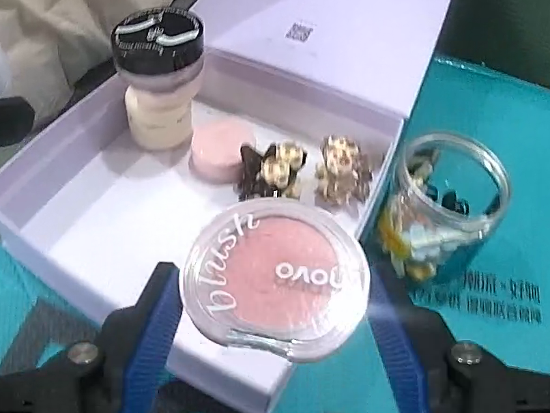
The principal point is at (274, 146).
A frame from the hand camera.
What is the position of the pink puff expressed in the camera frame? Axes: x right, y down, z forward. Answer in centimeters. -> (-4.1, -0.8, 31.3)
Taking the camera as the origin, where is the black-lidded jar? Express it as x, y, z in centimeters along x right, y down, z forward. -> (-7.5, -5.3, 27.1)
